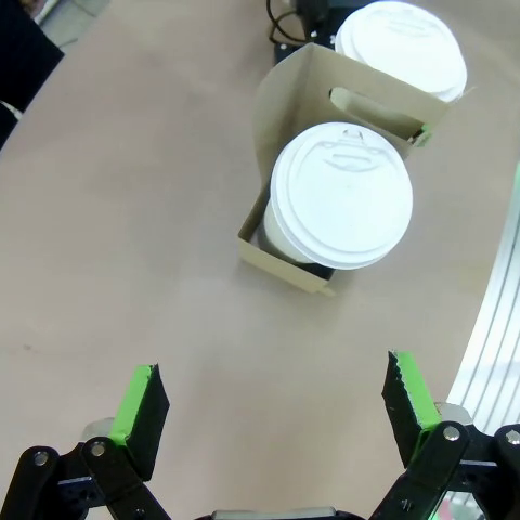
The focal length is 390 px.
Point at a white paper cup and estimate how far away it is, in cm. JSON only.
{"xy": [339, 208], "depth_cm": 22.3}
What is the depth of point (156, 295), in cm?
38.4
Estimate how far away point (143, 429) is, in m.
0.11
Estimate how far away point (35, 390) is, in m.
0.36
